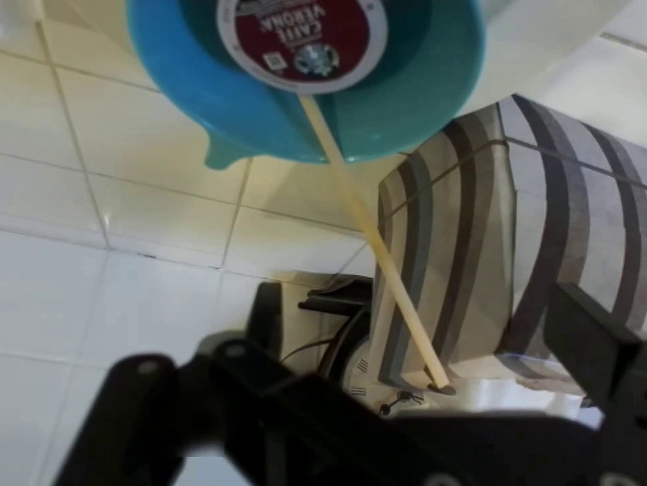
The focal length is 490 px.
- What depth does the camera see the spot at x=325, y=123 at? Answer in centimeters.
= 17.3
- What depth does the camera see the spot at x=397, y=136 at? Answer in centimeters.
= 16.9
- What depth does the camera see the spot at x=112, y=132 at? Answer in centimeters.
= 30.3
- What depth does the camera see the spot at x=387, y=308 at? Answer in centimeters.
= 27.6
- What depth does the camera see the spot at x=453, y=184 at? Answer in centimeters.
= 24.2
- What depth does the camera see the spot at x=76, y=416 at? Answer in centimeters.
= 42.1
- Please report the distance between the lens and the spot at x=199, y=209. Answer in centimeters.
= 38.5
